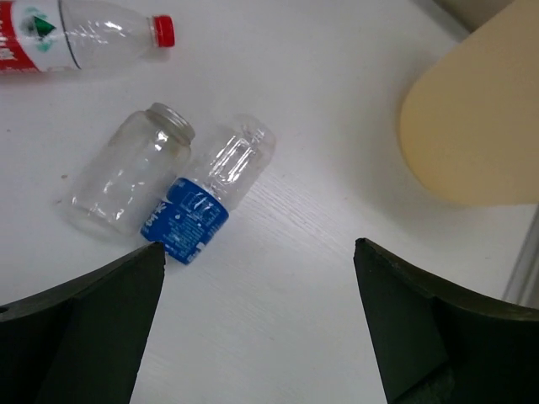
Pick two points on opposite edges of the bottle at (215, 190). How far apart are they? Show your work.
Real size ≈ 7.2 cm
Edges: (186, 168), (236, 206)
Size in pixels = √((236 - 186)² + (206 - 168)²) = 63 px
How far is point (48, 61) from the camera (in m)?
0.323
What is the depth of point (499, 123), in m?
0.340
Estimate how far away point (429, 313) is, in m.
0.078
